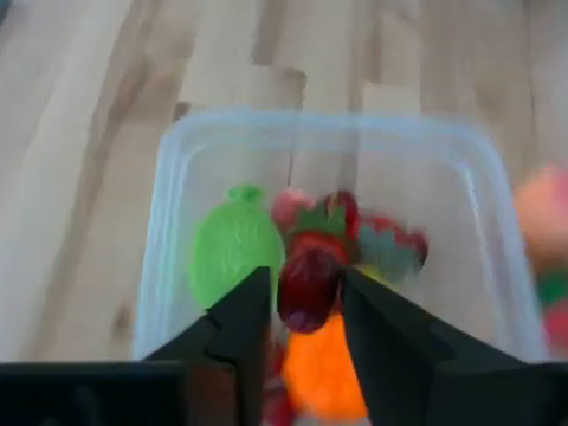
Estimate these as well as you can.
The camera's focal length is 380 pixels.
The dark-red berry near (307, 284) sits 10.2 centimeters from the camera.
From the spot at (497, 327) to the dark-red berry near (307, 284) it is 18.7 centimeters.
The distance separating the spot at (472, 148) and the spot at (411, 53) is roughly 13.9 centimeters.
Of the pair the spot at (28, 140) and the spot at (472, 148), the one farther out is the spot at (28, 140).
